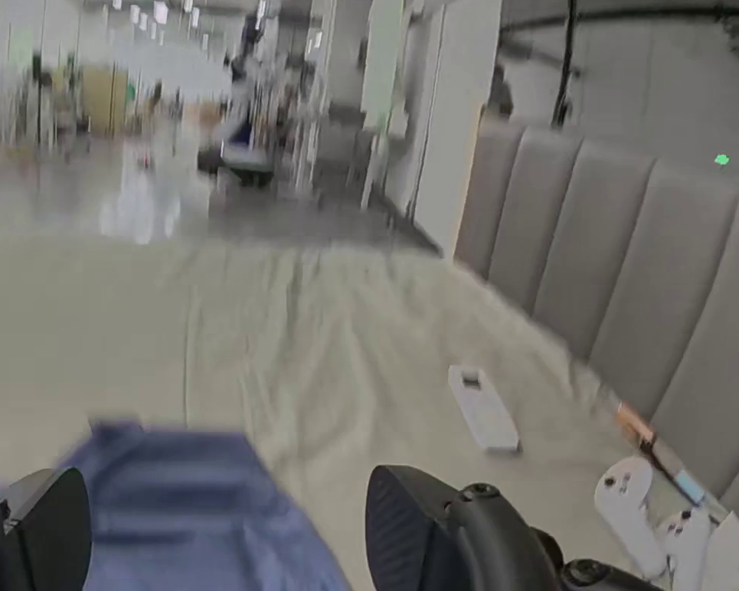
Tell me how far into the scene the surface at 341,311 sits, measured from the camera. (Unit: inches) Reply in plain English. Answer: Around 27.0 inches.
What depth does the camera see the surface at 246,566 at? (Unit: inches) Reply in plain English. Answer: About 10.3 inches.
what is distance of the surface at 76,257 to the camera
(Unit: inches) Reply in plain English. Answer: I'd say 25.3 inches.
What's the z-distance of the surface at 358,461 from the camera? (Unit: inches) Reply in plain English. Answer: Approximately 15.7 inches.
